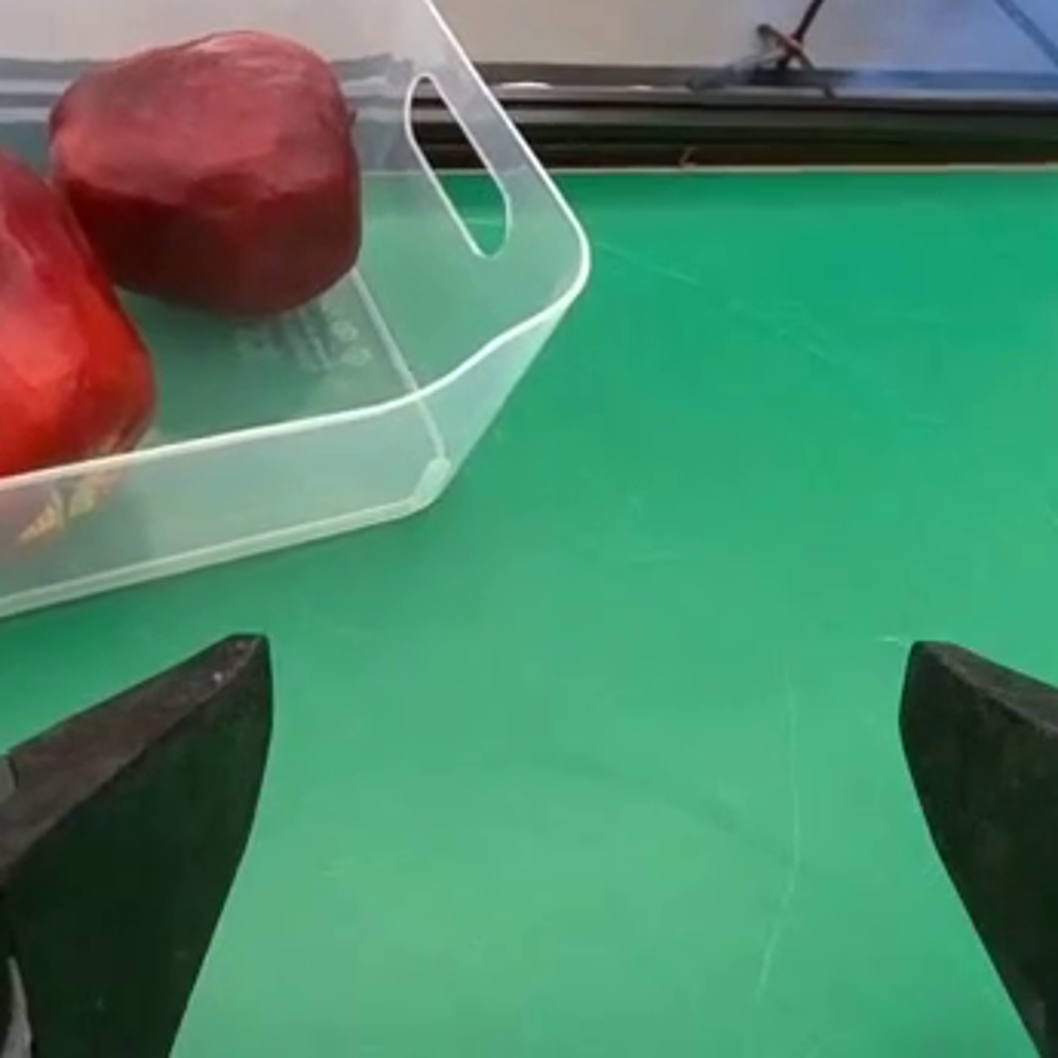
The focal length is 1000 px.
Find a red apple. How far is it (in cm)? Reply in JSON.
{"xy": [200, 136], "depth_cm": 24.4}
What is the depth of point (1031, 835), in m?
0.080
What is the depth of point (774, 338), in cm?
36.0
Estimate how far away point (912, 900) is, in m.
0.252
